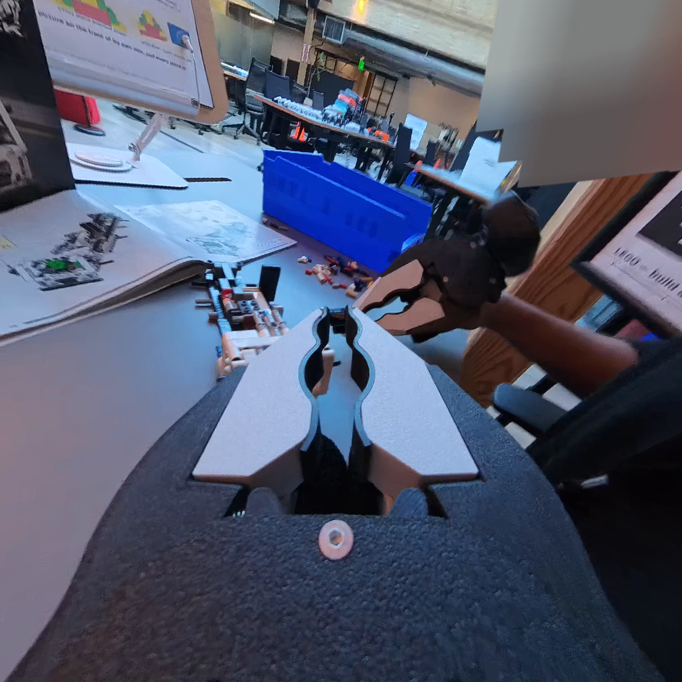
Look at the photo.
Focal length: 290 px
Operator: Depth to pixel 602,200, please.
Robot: 60.6 cm
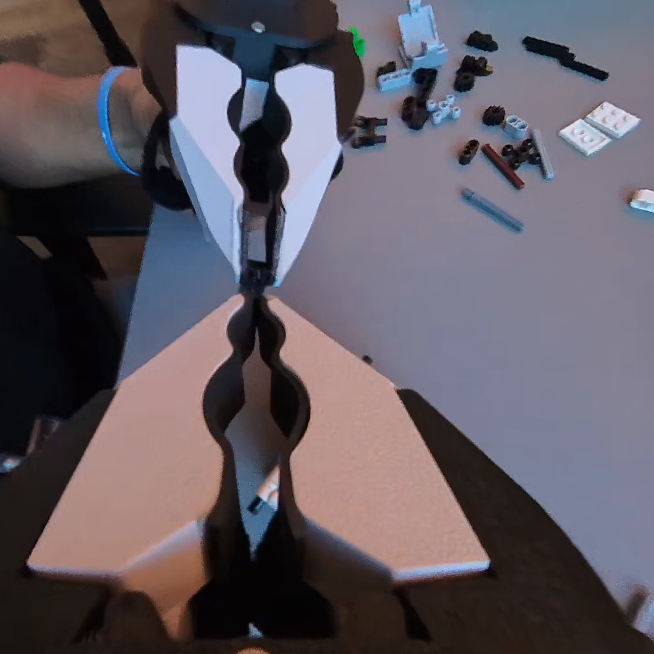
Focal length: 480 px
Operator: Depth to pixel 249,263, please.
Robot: 15.6 cm
